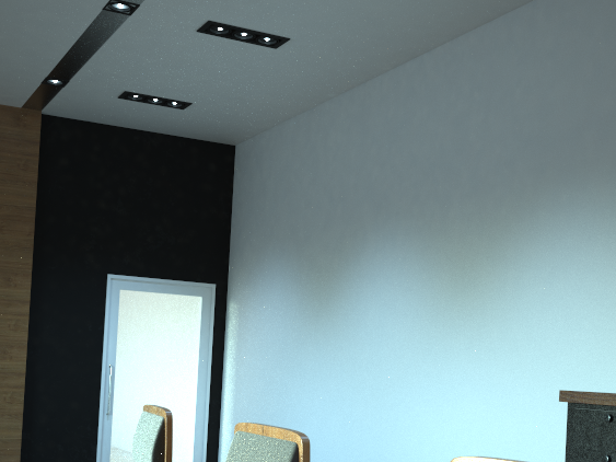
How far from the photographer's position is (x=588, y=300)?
561 centimetres

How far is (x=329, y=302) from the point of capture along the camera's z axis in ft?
27.8

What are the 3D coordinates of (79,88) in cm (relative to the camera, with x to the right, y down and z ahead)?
(-207, -128, 898)

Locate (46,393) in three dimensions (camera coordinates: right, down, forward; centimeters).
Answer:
(-264, 163, 965)

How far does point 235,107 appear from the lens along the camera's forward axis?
9.35 metres

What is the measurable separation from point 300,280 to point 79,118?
2.96m

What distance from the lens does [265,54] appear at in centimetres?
777

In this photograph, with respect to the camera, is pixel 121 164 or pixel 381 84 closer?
pixel 381 84

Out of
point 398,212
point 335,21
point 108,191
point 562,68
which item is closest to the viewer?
point 562,68

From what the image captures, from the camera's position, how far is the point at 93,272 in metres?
10.0

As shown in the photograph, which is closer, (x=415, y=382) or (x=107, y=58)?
(x=415, y=382)

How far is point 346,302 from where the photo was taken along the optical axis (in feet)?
26.9

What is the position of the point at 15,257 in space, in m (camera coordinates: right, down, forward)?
(-2.88, 0.27, 9.57)

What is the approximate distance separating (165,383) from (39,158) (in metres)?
2.65

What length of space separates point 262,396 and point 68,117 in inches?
136

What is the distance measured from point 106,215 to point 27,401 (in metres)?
2.07

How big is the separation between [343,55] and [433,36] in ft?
2.67

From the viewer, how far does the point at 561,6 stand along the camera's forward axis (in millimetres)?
6183

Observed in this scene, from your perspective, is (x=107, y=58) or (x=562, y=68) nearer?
(x=562, y=68)

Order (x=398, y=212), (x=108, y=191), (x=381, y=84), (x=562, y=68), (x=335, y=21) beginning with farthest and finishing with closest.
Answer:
(x=108, y=191) > (x=381, y=84) > (x=398, y=212) > (x=335, y=21) > (x=562, y=68)

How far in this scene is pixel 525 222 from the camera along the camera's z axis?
6211 millimetres

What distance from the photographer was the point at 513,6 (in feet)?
21.5

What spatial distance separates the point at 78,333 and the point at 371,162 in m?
3.73
